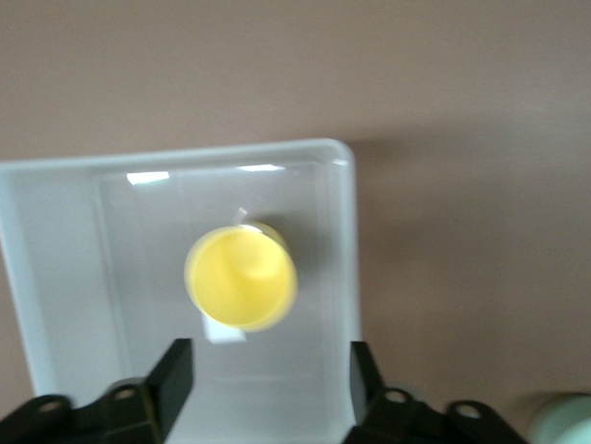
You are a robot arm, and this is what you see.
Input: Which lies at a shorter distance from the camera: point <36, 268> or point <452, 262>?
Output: Of point <36, 268> and point <452, 262>, nearest the camera position is point <36, 268>.
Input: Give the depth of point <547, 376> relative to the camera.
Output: The depth of point <547, 376> is 36.3 cm.
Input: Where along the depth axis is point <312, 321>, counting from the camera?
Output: Relative to the camera, point <312, 321> sits at a depth of 36.0 cm.
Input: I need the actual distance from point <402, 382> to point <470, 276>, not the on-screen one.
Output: Measured in 3D, the distance from point <402, 382> to point <470, 276> is 12.5 cm.
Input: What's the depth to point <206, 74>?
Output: From where the picture was taken, point <206, 74> is about 32.5 cm away.
